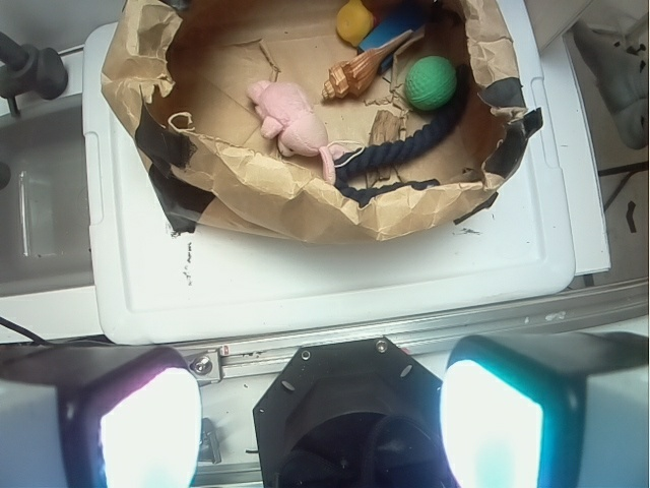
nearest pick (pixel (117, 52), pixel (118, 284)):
Pixel (117, 52).
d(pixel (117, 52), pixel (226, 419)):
301 millimeters.
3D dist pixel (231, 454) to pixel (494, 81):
359 millimeters.
